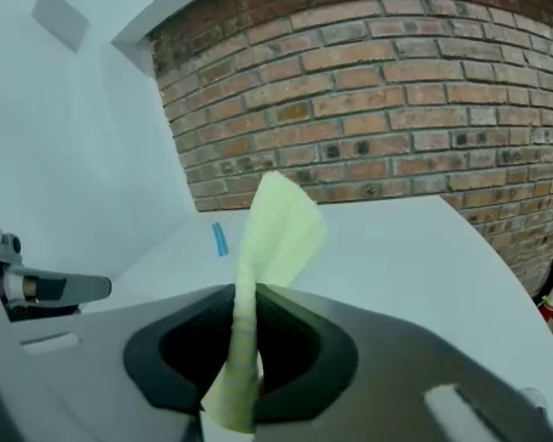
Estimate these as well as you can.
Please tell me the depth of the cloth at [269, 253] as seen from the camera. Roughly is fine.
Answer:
5 inches.
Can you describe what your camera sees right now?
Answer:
I see a white tabletop with a small blue object lying on it, in front of a brick wall and beside a plain white wall. A pale yellow, cloth-like piece hangs in the middle of the view, in front of dark gripper parts. There is also a grey and black device at the left edge.
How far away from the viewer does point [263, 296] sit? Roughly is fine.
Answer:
4 inches.
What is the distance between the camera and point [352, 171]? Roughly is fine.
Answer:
19 inches.
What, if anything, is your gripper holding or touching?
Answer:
It appears to be holding a pale yellow piece of cloth.
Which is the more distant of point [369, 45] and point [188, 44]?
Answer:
Point [188, 44].
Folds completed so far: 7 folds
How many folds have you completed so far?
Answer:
I have completed 7 folds so far.
